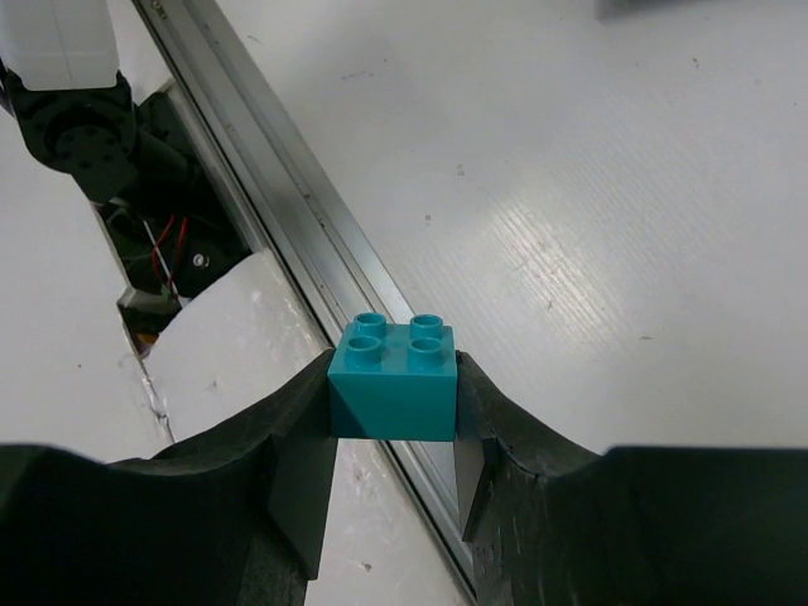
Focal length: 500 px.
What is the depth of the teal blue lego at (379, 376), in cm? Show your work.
True size ≈ 3.1 cm
Endpoints: (328, 375), (456, 378)
Size in pixels = √((456 − 328)² + (378 − 375)²) = 128 px
Distance = focal length × true size / size in pixels = 500 × 3.1 / 128 = 12.1 cm
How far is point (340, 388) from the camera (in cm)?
12.0
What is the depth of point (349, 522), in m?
0.319
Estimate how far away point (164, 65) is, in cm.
45.6
